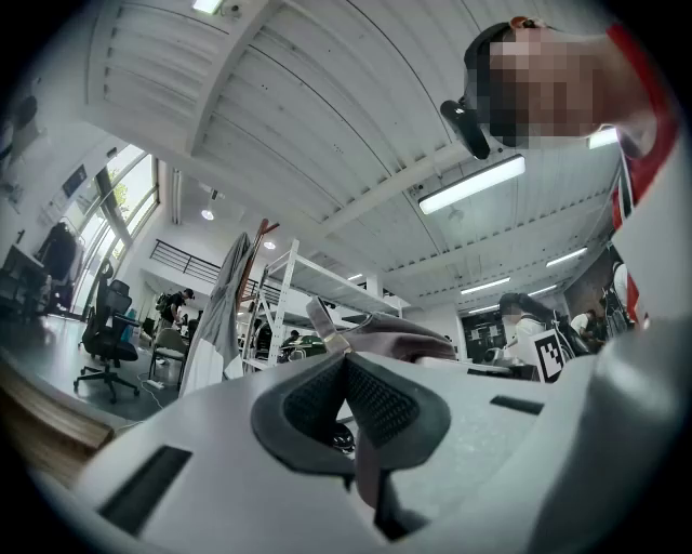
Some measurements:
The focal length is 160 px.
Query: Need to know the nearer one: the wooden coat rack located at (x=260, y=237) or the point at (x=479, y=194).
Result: the wooden coat rack located at (x=260, y=237)
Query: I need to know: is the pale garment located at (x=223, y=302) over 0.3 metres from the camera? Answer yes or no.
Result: yes
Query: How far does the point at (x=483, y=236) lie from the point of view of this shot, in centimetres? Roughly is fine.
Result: around 232 centimetres
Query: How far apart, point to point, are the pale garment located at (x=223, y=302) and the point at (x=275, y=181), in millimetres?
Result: around 1764 millimetres
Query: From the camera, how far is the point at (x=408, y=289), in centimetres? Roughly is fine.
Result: around 450 centimetres
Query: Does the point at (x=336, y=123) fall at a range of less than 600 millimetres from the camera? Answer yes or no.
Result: no
